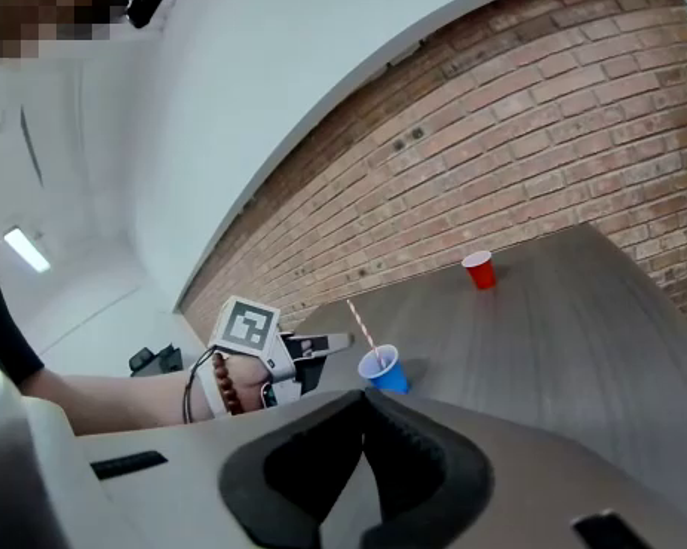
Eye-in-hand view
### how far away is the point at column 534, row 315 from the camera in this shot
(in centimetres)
34.1 cm.

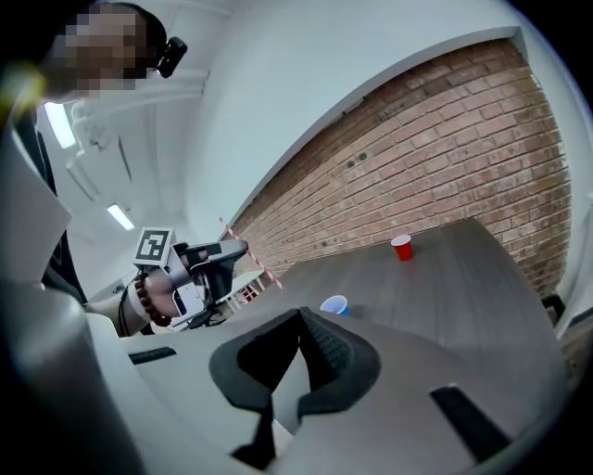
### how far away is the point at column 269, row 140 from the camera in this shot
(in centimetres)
72.8 cm.

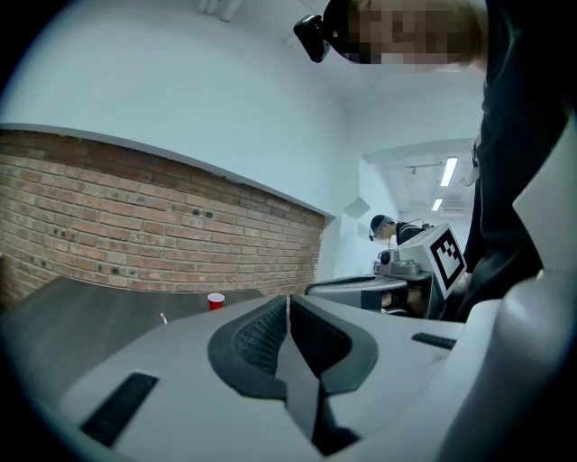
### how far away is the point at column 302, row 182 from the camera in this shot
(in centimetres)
100.0 cm.

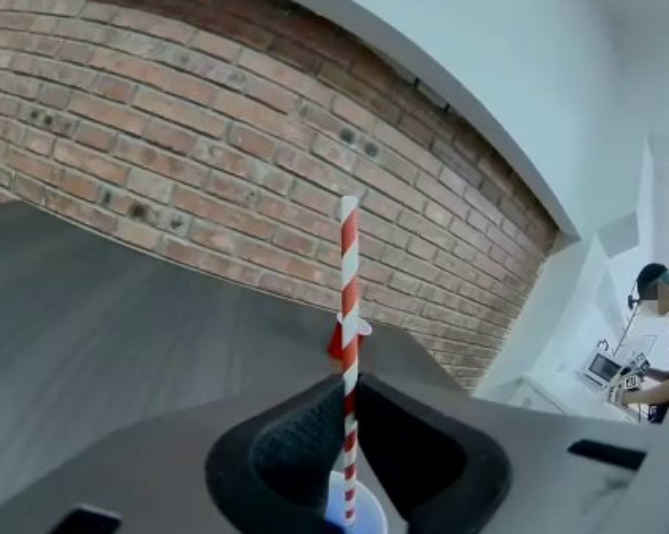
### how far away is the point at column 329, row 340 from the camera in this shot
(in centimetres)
53.2 cm.

